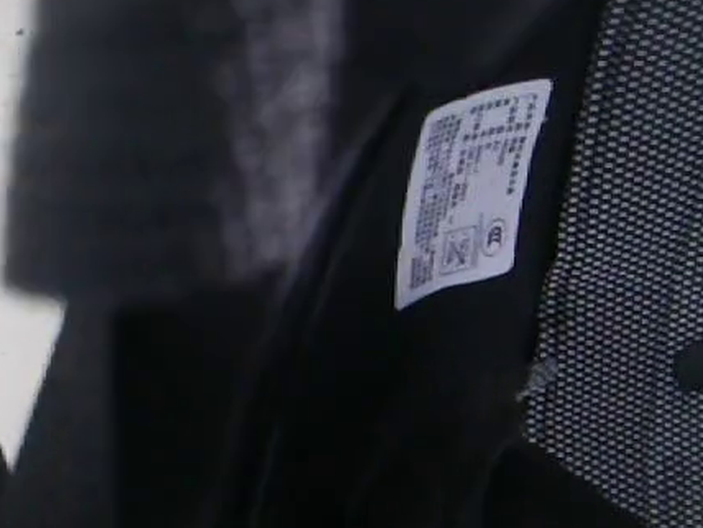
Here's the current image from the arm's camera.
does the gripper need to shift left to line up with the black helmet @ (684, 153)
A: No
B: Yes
A
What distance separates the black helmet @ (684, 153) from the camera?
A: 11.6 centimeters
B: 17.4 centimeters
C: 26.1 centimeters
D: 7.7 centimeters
B
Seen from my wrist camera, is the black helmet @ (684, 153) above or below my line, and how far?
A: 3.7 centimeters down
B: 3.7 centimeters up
B
